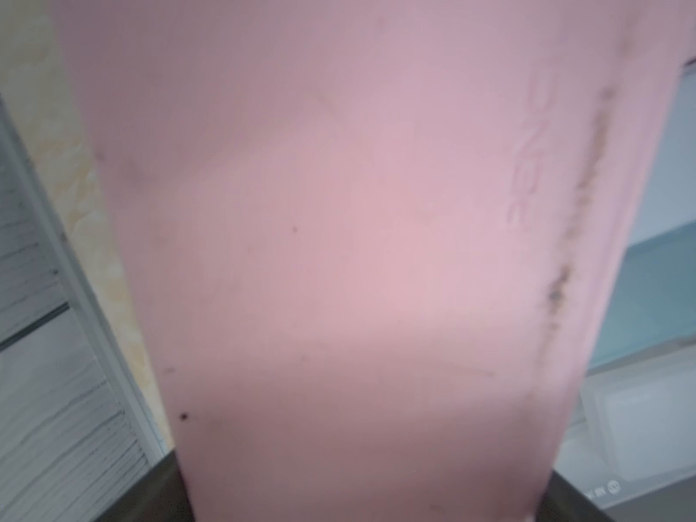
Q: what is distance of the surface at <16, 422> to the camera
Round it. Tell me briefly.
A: It's roughly 23 cm from the lens.
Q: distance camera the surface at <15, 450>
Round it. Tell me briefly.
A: The camera is 22 cm from the surface at <15, 450>.
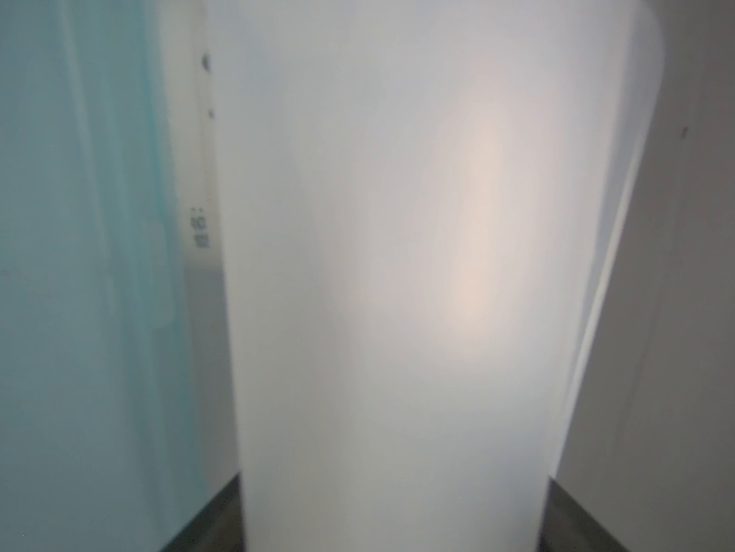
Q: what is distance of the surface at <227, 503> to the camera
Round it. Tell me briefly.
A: It's roughly 7 cm from the lens.
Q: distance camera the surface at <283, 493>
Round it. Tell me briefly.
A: The camera is 6 cm from the surface at <283, 493>.
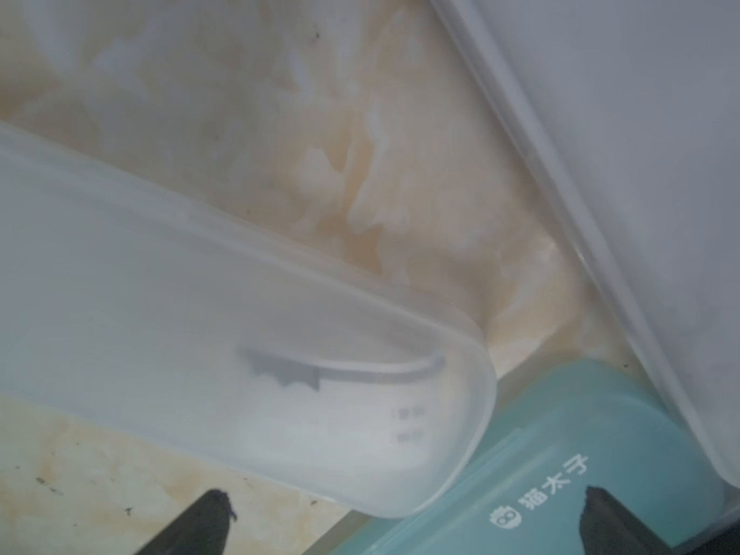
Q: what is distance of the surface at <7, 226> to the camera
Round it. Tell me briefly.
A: It's roughly 12 cm from the lens.
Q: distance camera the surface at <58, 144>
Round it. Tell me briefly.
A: The camera is 11 cm from the surface at <58, 144>.
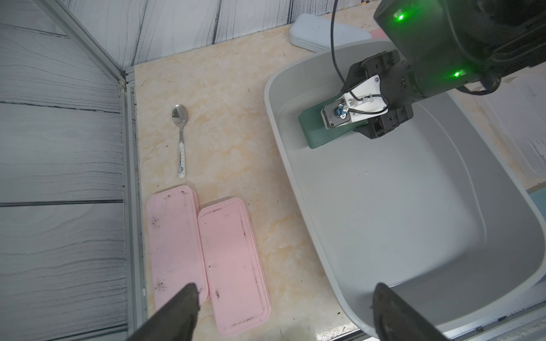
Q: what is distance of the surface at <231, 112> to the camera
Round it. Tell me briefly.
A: It's roughly 45 cm from the lens.
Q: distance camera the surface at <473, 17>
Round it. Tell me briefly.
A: The camera is 17 cm from the surface at <473, 17>.
